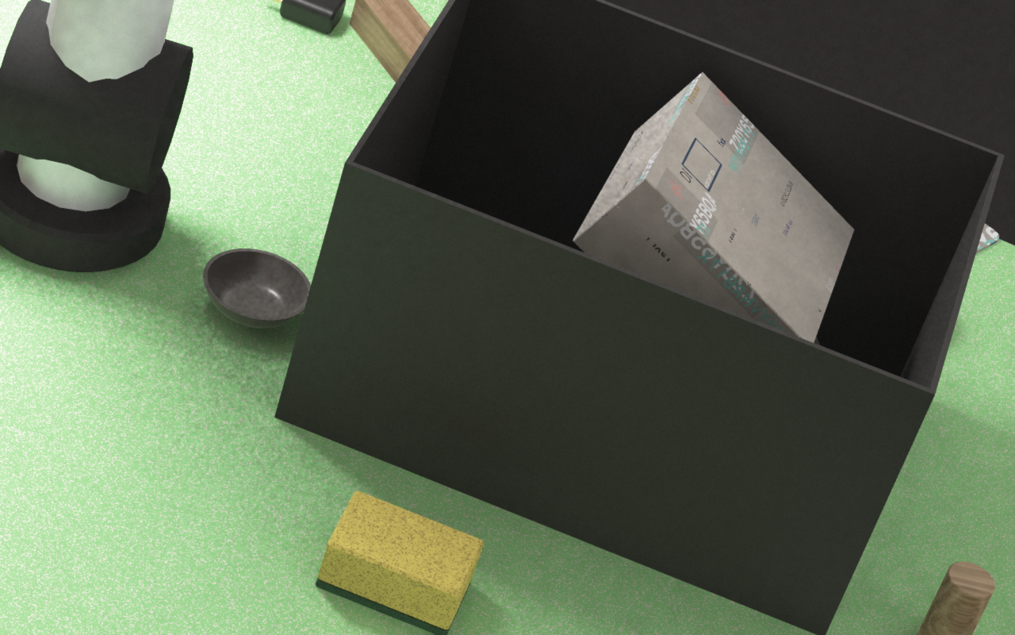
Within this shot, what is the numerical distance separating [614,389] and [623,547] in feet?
0.424

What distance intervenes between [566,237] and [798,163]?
196 mm

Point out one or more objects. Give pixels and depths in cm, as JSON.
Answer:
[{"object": "sponge", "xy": [399, 563], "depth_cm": 188.6}, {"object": "bowl", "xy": [255, 287], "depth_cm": 212.1}]

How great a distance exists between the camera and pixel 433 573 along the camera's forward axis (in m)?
1.888

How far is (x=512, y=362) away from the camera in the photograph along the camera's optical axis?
6.371 ft

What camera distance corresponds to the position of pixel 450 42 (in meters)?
2.131

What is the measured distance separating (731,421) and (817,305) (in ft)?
0.427

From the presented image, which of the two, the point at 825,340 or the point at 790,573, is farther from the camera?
the point at 825,340

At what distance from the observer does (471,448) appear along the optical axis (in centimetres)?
199.1

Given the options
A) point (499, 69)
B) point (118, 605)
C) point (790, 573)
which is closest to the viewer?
point (118, 605)

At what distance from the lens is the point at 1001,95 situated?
4266 millimetres

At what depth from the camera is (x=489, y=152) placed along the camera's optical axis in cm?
221.7

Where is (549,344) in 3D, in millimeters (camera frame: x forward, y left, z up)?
(1926, -27, -18)

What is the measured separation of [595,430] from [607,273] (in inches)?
4.92

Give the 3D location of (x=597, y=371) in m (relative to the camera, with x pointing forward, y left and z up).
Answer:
(1.927, -0.058, -0.035)

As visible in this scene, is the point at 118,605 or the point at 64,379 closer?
the point at 118,605

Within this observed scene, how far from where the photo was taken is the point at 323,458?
2006 millimetres

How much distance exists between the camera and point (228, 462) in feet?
6.492
